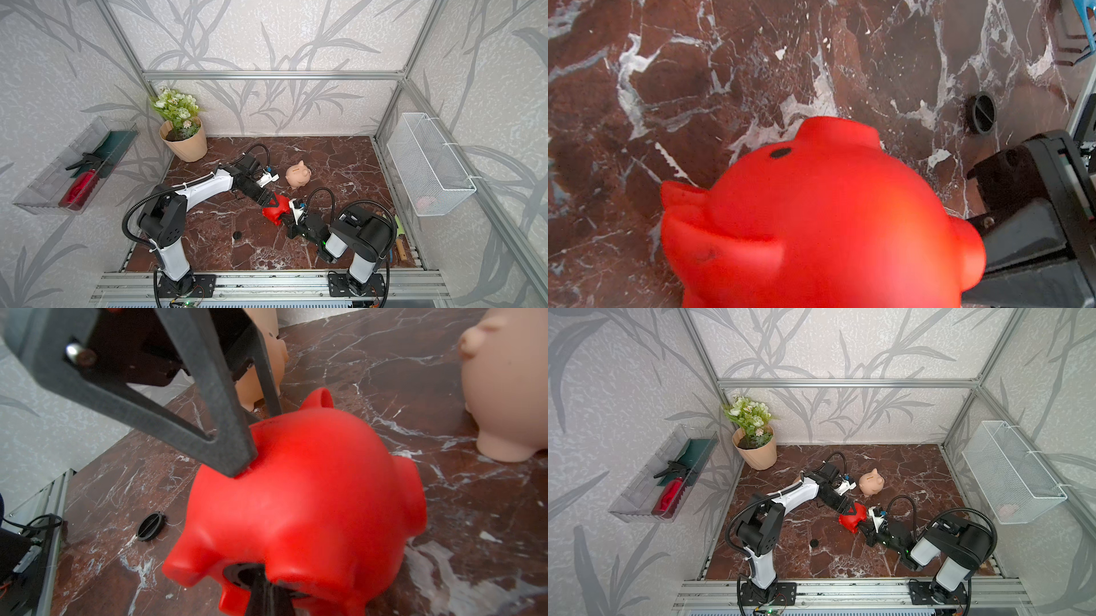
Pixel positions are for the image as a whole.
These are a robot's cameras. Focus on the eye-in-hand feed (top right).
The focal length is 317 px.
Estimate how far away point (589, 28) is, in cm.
13.0
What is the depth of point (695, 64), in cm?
15.2
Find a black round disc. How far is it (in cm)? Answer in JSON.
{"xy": [982, 112], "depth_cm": 26.7}
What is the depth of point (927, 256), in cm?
8.8
